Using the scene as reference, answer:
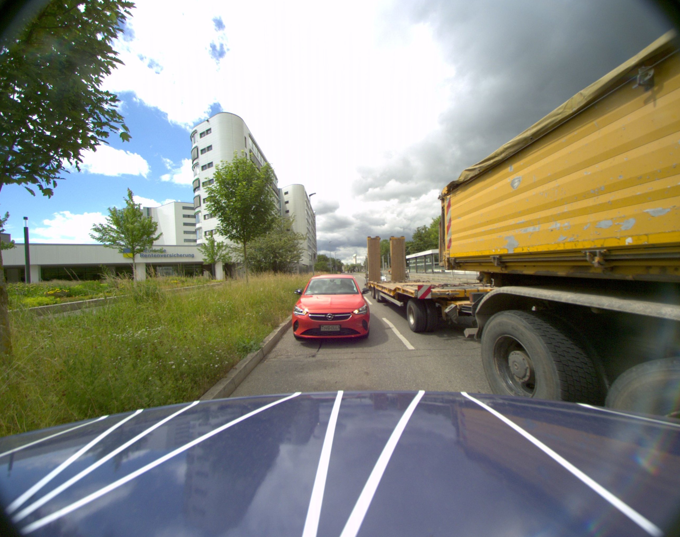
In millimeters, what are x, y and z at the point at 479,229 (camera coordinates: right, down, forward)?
(1548, -428, 2645)

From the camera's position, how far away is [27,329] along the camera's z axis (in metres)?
5.01

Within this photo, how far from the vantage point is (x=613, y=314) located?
1.82 metres

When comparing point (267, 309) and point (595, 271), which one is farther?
point (267, 309)

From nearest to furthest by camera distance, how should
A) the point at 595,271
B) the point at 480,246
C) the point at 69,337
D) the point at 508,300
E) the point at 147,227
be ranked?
1. the point at 595,271
2. the point at 480,246
3. the point at 508,300
4. the point at 69,337
5. the point at 147,227

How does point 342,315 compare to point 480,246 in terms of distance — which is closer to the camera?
point 480,246

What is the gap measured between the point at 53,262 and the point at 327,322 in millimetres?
41603

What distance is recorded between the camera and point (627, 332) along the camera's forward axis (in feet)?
4.63

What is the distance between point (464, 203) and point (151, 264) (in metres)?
48.6

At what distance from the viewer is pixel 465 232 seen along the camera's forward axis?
9.72 ft

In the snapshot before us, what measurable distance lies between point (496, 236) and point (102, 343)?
6521 millimetres

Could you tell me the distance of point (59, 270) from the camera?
1487 inches

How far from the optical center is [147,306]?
6344mm

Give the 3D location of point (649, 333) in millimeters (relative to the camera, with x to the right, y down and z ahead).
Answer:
(1801, 377, 1381)

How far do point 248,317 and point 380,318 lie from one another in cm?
423

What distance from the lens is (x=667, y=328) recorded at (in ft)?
4.72

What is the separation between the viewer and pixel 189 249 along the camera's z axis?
3597 centimetres

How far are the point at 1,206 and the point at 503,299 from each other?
2312 centimetres

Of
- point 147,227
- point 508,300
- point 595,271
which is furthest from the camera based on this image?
point 147,227

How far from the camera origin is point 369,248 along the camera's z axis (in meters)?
14.4

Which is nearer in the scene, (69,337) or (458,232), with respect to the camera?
(458,232)

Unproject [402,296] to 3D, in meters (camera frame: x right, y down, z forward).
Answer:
(1.61, 0.71, 6.17)

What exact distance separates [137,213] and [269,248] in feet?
29.8
